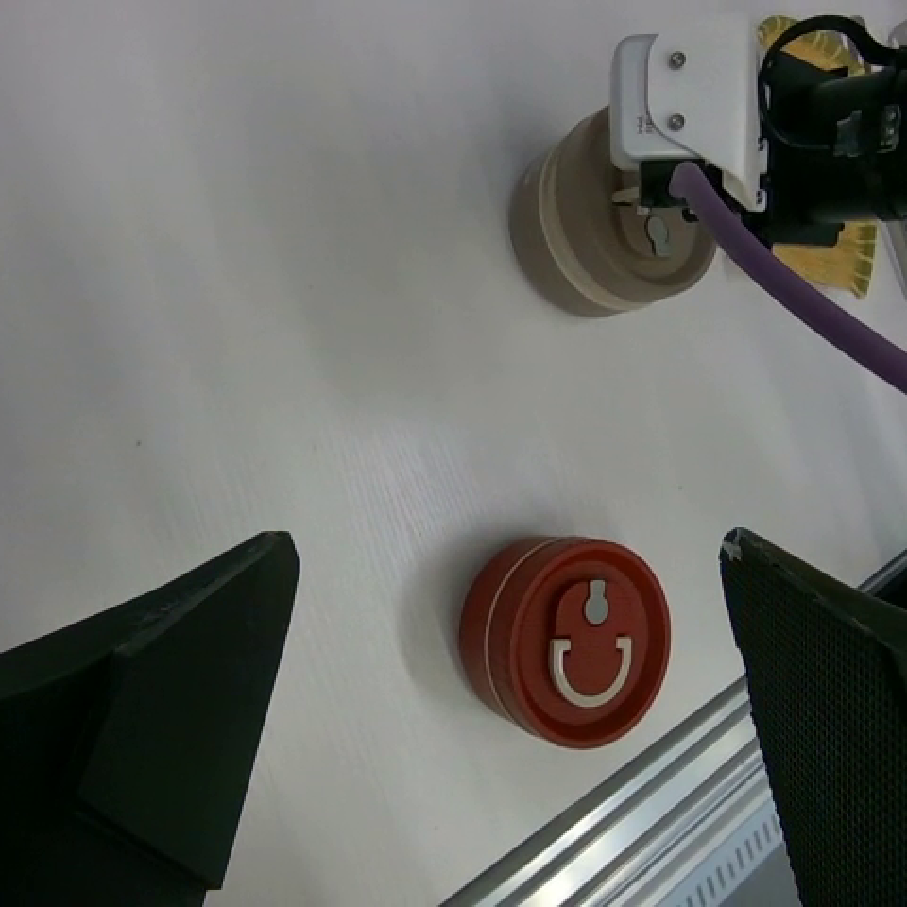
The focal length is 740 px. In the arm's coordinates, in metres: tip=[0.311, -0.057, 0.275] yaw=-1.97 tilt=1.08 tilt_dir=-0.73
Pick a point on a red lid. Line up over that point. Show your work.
Red lid: at (565, 632)
Where the gripper would land: (243, 543)
Offset right in the picture ≈ 0.162 m
Offset up in the picture ≈ -0.049 m
Picture right, in the arm's axes = (cos(yaw), sin(yaw)) = (cos(-1.97), sin(-1.97)) = (-0.389, -0.921)
Picture up, in the arm's axes = (-sin(yaw), cos(yaw)) = (0.921, -0.389)
Move = offset right × picture right + offset up × picture up = 0.162 × (-0.389, -0.921) + (-0.049) × (0.921, -0.389) = (-0.108, -0.130) m
Goal = tip + move = (0.311, -0.057) + (-0.108, -0.130) = (0.203, -0.187) m
Length of the move = √((-0.108)² + (-0.130)²) = 0.169 m
Lined up before moving (within 0.02 m)? 0.169 ≥ 0.02, so no
